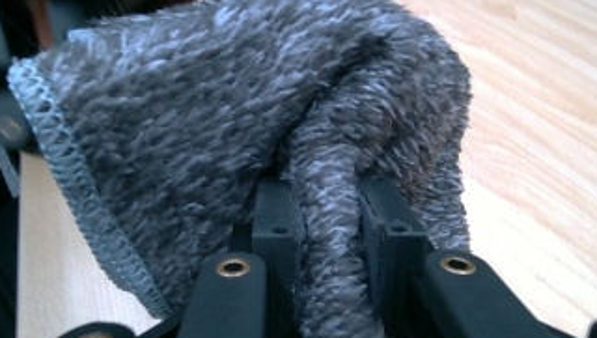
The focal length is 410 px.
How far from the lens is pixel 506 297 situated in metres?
0.062

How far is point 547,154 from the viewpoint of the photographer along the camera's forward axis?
254 mm

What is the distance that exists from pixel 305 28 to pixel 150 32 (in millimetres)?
32

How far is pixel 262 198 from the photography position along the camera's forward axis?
0.083 metres

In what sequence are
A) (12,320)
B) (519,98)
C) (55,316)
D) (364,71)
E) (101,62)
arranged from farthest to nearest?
(519,98) → (12,320) → (55,316) → (364,71) → (101,62)

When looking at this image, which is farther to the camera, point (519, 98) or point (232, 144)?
point (519, 98)

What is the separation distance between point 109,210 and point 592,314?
0.684 ft

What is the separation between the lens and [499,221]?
0.220 metres

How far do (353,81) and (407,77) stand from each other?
0.041ft

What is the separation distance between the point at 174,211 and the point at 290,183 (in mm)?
25

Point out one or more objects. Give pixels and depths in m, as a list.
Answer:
- cloth (265, 144): 0.086 m

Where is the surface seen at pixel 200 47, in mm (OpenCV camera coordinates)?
(-19, -23, 77)

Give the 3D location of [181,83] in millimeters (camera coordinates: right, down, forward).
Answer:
(-22, -16, 76)

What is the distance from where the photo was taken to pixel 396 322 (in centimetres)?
7.8

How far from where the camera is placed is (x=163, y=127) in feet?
0.250

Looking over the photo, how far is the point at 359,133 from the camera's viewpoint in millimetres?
90

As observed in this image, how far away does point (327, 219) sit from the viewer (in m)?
0.083

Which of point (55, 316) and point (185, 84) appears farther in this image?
point (55, 316)
